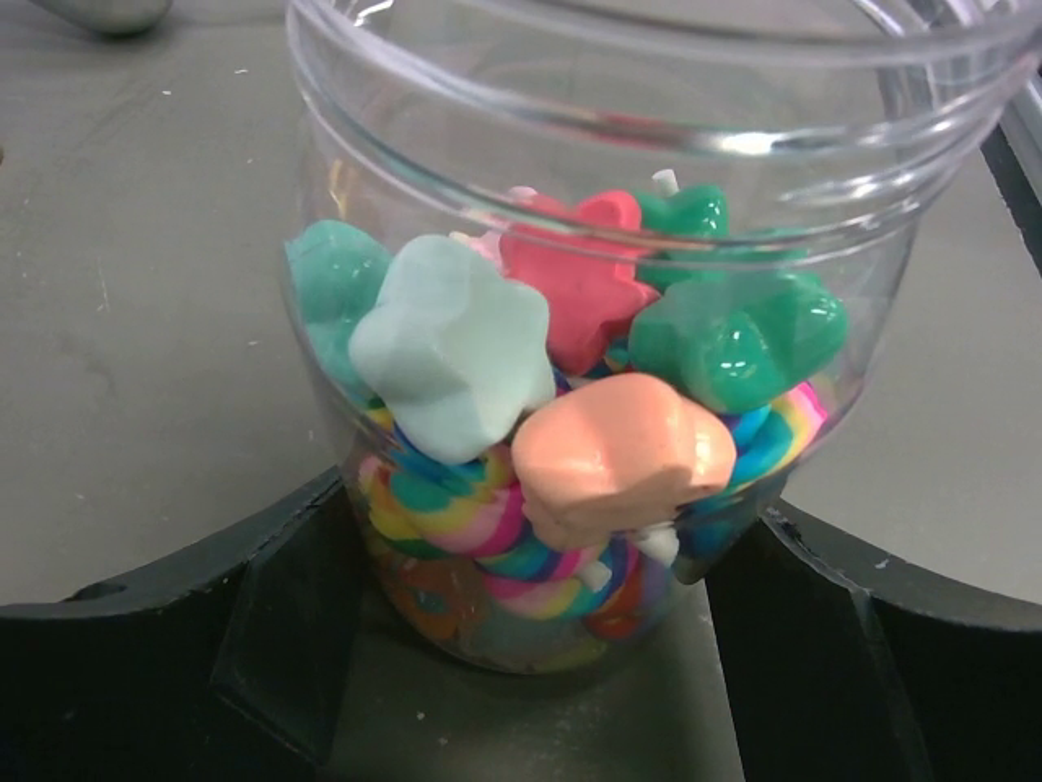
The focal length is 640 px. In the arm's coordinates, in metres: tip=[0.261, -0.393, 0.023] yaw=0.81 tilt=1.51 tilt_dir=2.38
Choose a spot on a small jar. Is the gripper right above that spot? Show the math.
Small jar: at (562, 316)
Spot straight below the gripper: (529, 495)
Error right in the picture ≈ -0.004 m
Error up in the picture ≈ -0.026 m, ignoring height (the point only appears above the landing spot because of the viewpoint)
Picture right, in the arm's axes = (cos(yaw), sin(yaw)) = (cos(0.81), sin(0.81)) = (0.689, 0.724)
Picture up, in the arm's axes = (-sin(yaw), cos(yaw)) = (-0.724, 0.689)
Move = error right × picture right + error up × picture up = -0.004 × (0.689, 0.724) + (-0.026) × (-0.724, 0.689) = (0.016, -0.021) m
Target = tip + move = (0.261, -0.393) + (0.016, -0.021) = (0.277, -0.414) m
Length of the move = √(0.016² + (-0.021)²) = 0.026 m
Lined up (within 0.02 m)? 0.026 ≥ 0.02, so no
